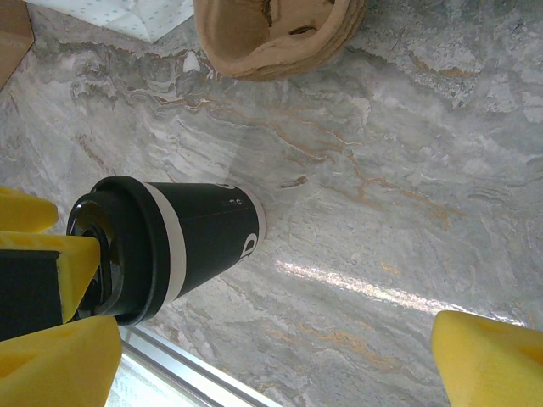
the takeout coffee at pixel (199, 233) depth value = 7.7in
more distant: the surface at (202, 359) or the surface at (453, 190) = the surface at (202, 359)
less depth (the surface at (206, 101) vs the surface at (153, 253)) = the surface at (153, 253)
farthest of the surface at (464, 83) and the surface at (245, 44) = the surface at (245, 44)
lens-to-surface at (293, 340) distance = 10.7in
